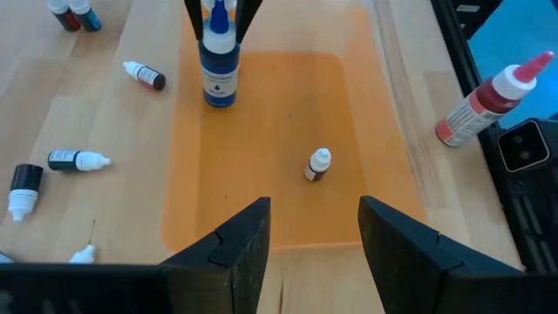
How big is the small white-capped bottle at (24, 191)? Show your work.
Actual span ~ 4.8 cm
Opposite edges: (18, 221), (30, 164)
Apparent span = sqrt((30 - 18)**2 + (221 - 164)**2) = 58 px
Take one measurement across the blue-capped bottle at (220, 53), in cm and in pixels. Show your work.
Actual span ~ 3.3 cm
Opposite edges: (200, 53), (239, 53)
Apparent span = 239 - 200 = 39 px
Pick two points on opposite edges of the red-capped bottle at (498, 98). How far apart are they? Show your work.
Actual span ~ 3.4 cm
Opposite edges: (486, 81), (508, 112)
Apparent span = sqrt((508 - 486)**2 + (112 - 81)**2) = 38 px
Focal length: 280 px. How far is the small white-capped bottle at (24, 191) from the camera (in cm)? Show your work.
Depth = focal length * actual span / apparent span = 280 * 4.8 / 58 = 23.2 cm
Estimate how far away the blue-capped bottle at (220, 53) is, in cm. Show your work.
Depth = focal length * actual span / apparent span = 280 * 3.3 / 39 = 23.7 cm
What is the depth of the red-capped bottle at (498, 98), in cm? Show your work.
Depth = focal length * actual span / apparent span = 280 * 3.4 / 38 = 25.1 cm
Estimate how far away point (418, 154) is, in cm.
30.8
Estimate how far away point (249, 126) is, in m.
0.30
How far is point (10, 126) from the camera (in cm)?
27.4
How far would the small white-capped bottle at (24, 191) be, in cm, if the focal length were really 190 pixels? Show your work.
Depth = focal length * actual span / apparent span = 190 * 4.8 / 58 = 15.7 cm
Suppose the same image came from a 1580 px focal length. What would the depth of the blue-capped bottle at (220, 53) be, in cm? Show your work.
Depth = focal length * actual span / apparent span = 1580 * 3.3 / 39 = 133.7 cm
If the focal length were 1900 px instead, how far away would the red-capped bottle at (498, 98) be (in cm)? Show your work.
Depth = focal length * actual span / apparent span = 1900 * 3.4 / 38 = 170.0 cm
